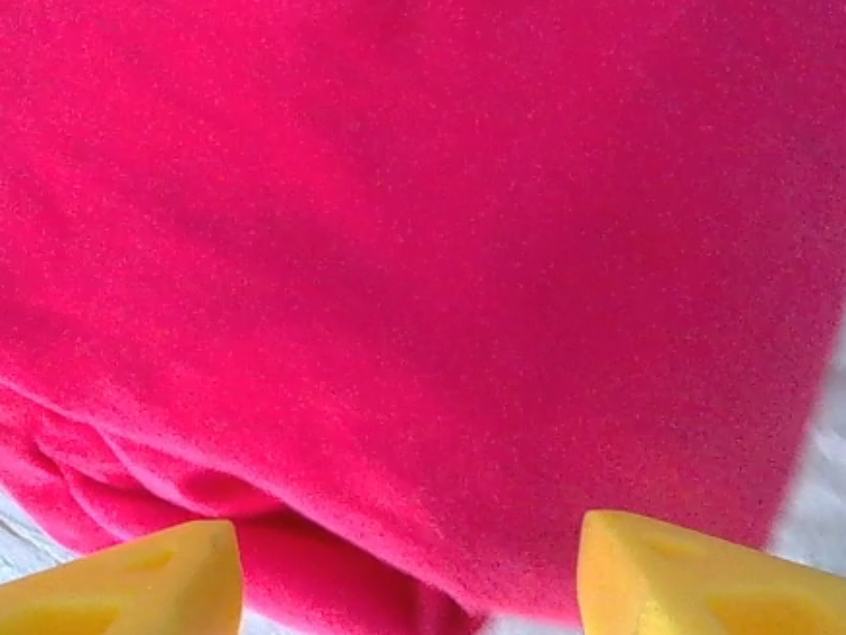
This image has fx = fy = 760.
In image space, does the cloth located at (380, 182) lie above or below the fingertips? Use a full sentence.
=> In the frame, the cloth located at (380, 182) is above the fingertips.
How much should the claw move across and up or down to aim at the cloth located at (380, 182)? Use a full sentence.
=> Lining up the fingers on the cloth means moving them 0.5 cm to the left and 1.8 cm up.
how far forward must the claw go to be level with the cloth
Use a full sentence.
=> Counting only the direction the gripper points, the cloth is ahead of the jaw tips by 8.6 cm.
